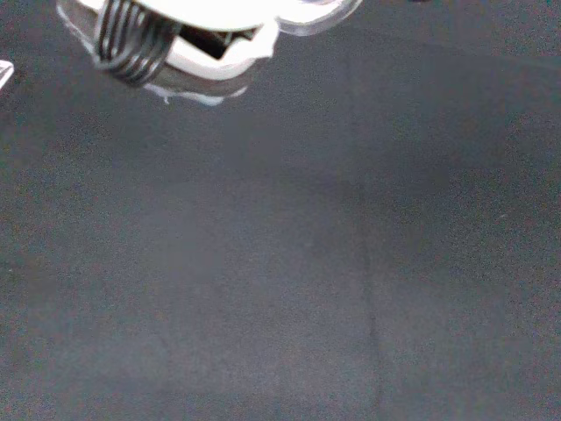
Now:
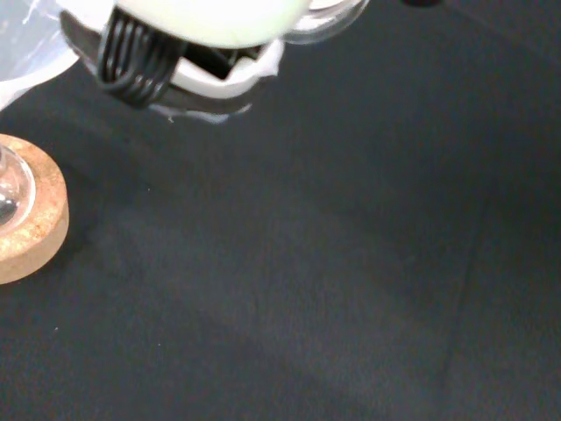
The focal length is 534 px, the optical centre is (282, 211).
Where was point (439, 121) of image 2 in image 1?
[293, 113]
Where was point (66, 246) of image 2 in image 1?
out of view
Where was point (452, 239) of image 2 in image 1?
[341, 215]
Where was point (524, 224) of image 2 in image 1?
[401, 180]
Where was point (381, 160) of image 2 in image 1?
[250, 164]
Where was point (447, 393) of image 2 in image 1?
[383, 359]
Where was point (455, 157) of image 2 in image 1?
[318, 140]
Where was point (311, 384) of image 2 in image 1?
[248, 403]
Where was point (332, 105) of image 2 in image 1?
[185, 128]
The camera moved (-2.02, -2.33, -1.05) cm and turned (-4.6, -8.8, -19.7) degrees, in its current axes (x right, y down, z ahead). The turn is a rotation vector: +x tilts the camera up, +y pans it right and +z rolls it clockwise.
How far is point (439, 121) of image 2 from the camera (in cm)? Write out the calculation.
Same point in image 1: (293, 113)
Lens distortion: small
Corrected for the turn = (293, 113) rotated by (4.6, 8.8, 19.7) degrees = (417, 90)
Disparity in y = 90 - 121 = -31 px
Pixels from centre = 90 - 211 = -121 px
Depth = (focal length × move down - pixels from centre × move ahead) / disparity = (534 × (-2.33) - (-121) × (-1.05)) / (-31) = (-1244.22 - 127.05) / (-31) = -1371.27 / (-31) = 44.2 cm
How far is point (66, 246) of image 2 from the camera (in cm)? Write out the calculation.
Same point in image 1: out of view, so can't triangulate
Depth by eye ≈ 30.0 cm
